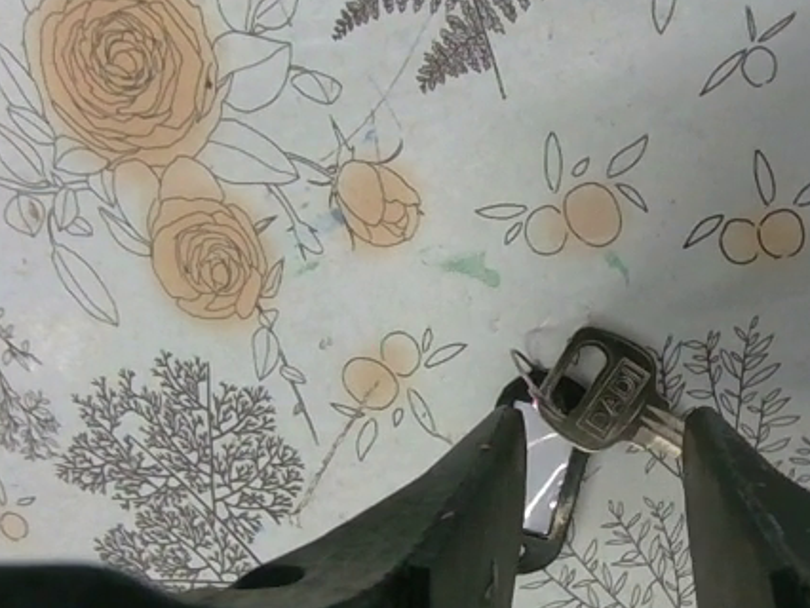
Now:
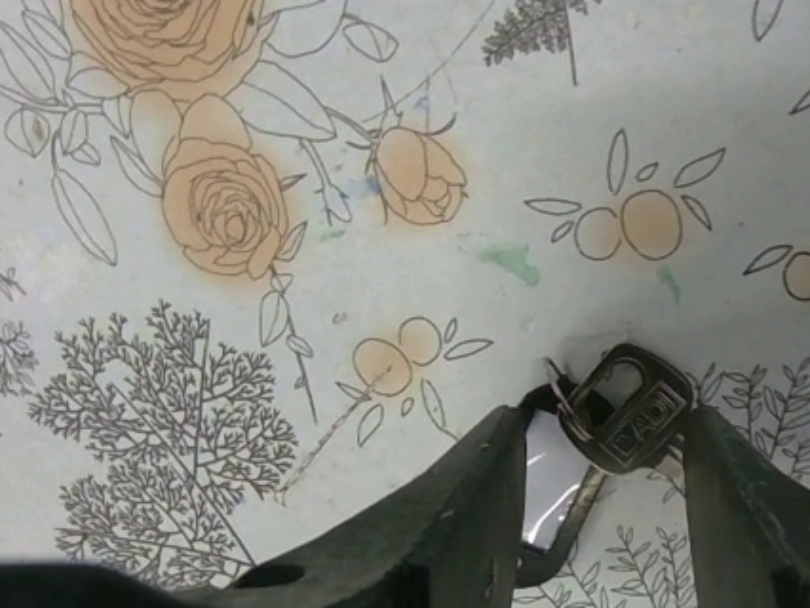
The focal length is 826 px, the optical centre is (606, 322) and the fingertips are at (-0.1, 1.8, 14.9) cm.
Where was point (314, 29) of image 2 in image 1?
[266, 84]
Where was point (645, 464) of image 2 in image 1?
[622, 437]
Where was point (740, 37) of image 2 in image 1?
[644, 32]
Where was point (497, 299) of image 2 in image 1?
[464, 304]
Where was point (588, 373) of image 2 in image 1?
[556, 360]
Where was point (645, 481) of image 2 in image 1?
[626, 455]
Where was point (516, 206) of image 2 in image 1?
[468, 216]
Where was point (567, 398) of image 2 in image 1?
[539, 386]
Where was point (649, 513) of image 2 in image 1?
[635, 485]
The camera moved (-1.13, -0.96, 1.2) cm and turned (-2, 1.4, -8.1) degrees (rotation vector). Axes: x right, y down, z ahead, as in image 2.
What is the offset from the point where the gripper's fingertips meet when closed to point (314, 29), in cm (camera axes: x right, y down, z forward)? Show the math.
Match in image 1: (266, 84)
Lens distortion: small
Corrected for the turn = (266, 84) rotated by (2, -1.4, 8.1) degrees = (278, 2)
Parallax in x = 278 - 314 = -36 px
Pixels from centre = 278 - 606 = -328 px
Depth = (focal length * move right - pixels from centre * move ahead) / parallax = (826 * (-1.13) - (-328) * 1.2) / (-36) = (-933.38 - (-393.6)) / (-36) = -539.78 / (-36) = 15.0 cm
Right of the camera = (x - centre x) * depth / focal length = (314 - 606) * 15.0 / 826 = -5.3 cm
Down from the camera = (y - centre y) * depth / focal length = (29 - 322) * 15.0 / 826 = -5.3 cm
From the fingertips = (right, down, depth) - fingertips = (-5.3, -5.3, 15.0) - (-0.1, 1.8, 14.9) = (-5.2, -7.1, 0.1) cm
Would closing now pinch that exact spot? no
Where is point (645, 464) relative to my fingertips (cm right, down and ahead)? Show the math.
Match in image 1: (622, 437)
Lens distortion: small
Corrected for the turn = (622, 437) rotated by (2, -1.4, 8.1) degrees = (588, 408)
Parallax in x = 588 - 645 = -57 px
Pixels from centre = 588 - 606 = -18 px
Depth = (focal length * move right - pixels from centre * move ahead) / parallax = (826 * (-1.13) - (-18) * 1.2) / (-57) = (-933.38 - (-21.6)) / (-57) = -911.78 / (-57) = 16.0 cm
Right of the camera = (x - centre x) * depth / focal length = (645 - 606) * 16.0 / 826 = 0.8 cm
Down from the camera = (y - centre y) * depth / focal length = (464 - 322) * 16.0 / 826 = 2.8 cm
From the fingertips = (right, down, depth) - fingertips = (0.8, 2.8, 16.0) - (-0.1, 1.8, 14.9) = (0.9, 1.0, 1.1) cm
Would closing now pinch that exact spot? maybe
